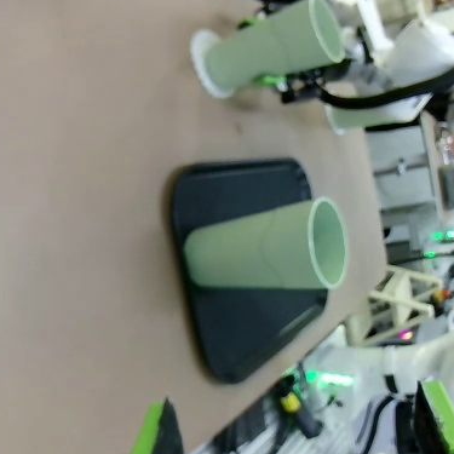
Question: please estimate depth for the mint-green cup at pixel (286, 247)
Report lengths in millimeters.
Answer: ~394mm

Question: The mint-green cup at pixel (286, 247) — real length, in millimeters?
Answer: ~171mm

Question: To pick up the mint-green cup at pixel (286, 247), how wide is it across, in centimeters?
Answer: ~7.2cm

